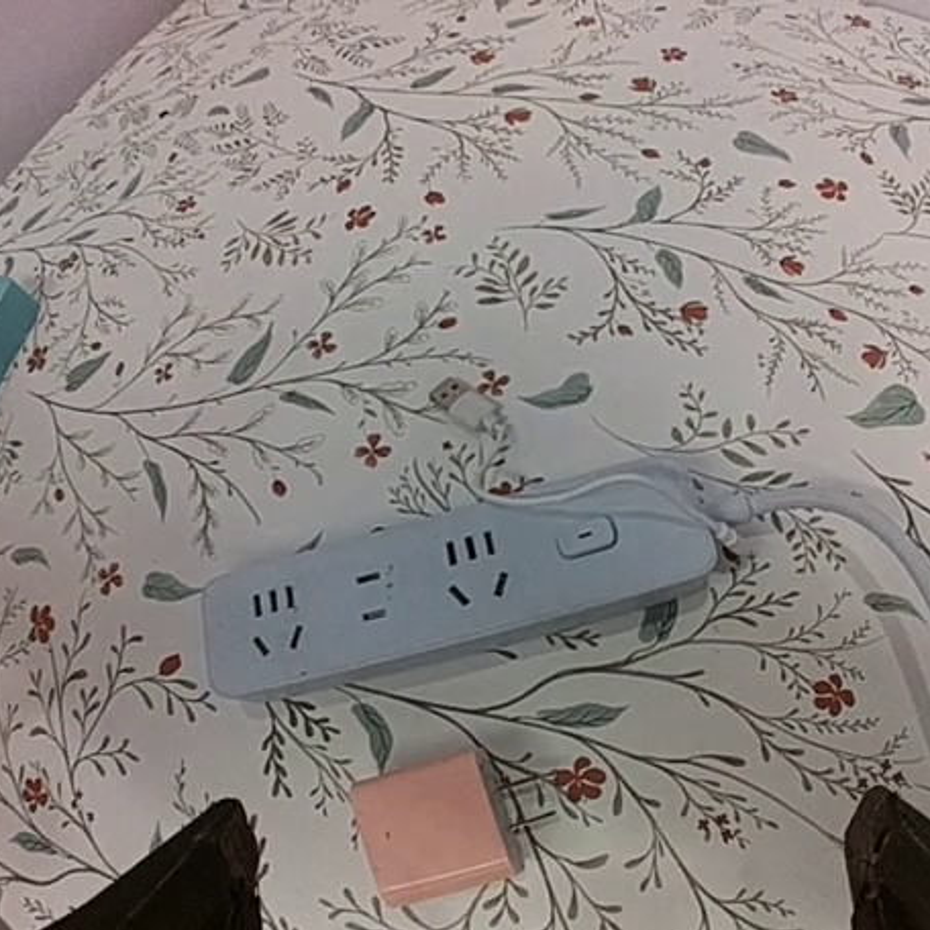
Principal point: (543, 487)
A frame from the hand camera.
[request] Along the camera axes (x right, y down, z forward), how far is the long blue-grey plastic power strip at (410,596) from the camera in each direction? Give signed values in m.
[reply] (-0.041, 0.035, 0.214)
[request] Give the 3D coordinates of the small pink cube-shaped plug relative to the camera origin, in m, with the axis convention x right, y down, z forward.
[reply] (-0.032, 0.102, 0.184)
